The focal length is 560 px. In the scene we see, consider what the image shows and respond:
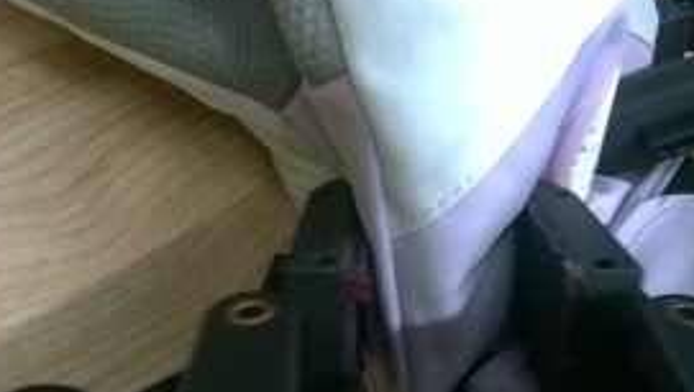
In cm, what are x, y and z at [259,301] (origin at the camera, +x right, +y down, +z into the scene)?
(-1.1, 1.3, 7.1)

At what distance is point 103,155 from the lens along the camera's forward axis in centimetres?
10.7

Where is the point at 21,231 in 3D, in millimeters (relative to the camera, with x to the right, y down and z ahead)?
(-54, 6, 96)

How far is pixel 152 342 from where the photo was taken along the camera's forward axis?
0.324 feet

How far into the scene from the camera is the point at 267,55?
0.290ft

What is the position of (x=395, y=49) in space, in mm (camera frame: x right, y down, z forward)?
(7, -19, 74)

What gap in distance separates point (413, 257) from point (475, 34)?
3.2 centimetres

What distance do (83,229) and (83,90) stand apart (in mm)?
28

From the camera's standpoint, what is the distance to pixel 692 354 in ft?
0.189

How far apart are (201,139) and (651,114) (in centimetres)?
9.0

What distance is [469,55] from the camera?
2.97 inches

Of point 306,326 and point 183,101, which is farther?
point 183,101

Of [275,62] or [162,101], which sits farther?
[162,101]

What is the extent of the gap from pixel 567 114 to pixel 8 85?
0.324 feet

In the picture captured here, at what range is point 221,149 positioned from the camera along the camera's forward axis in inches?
4.69

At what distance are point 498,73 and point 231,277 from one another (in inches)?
2.51

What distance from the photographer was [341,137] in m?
0.079

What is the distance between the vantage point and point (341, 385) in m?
0.074

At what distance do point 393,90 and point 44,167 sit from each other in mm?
66

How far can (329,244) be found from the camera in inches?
3.15

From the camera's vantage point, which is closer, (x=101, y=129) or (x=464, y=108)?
(x=464, y=108)
